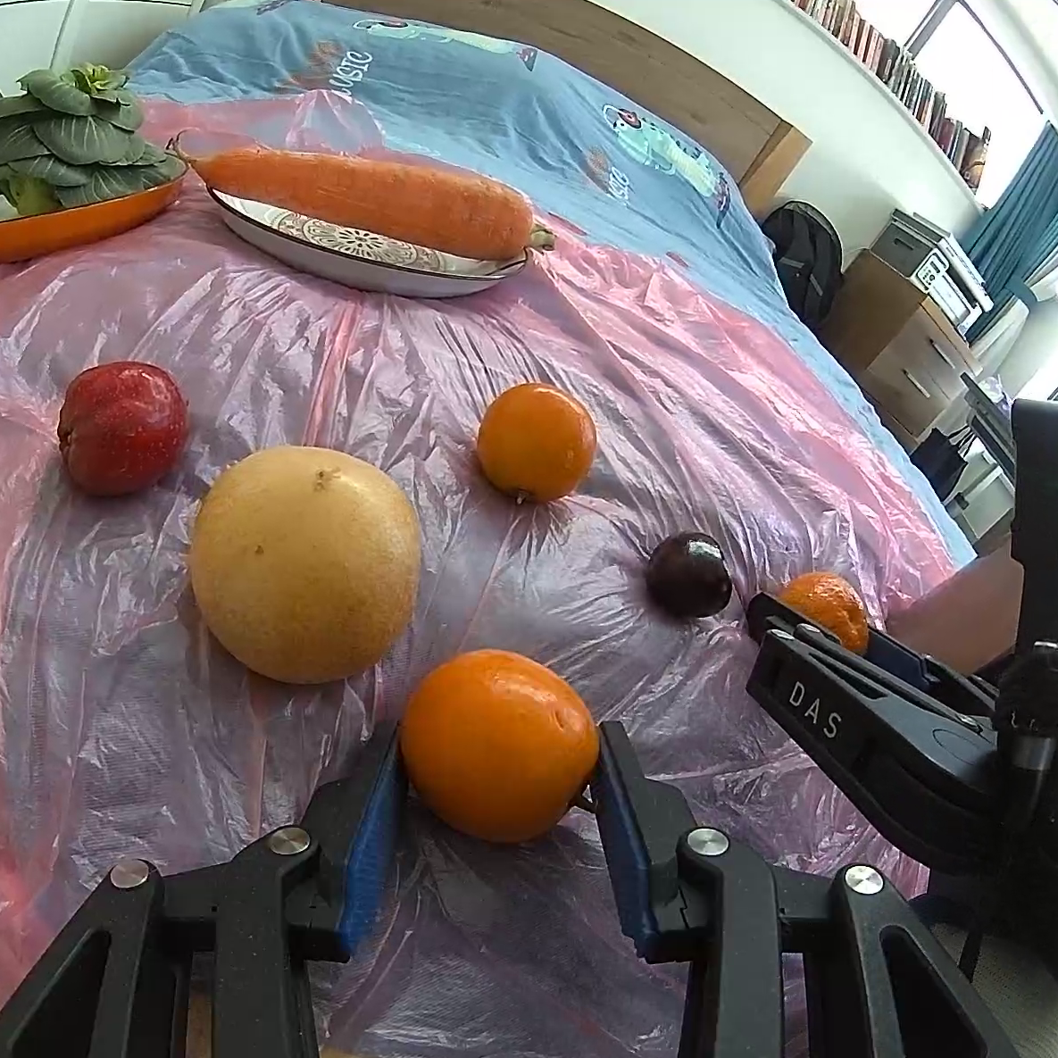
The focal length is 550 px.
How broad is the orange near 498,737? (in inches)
1.5 in
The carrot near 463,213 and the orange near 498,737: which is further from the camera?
the carrot
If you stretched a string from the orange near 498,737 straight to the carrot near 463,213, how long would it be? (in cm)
26.9 cm
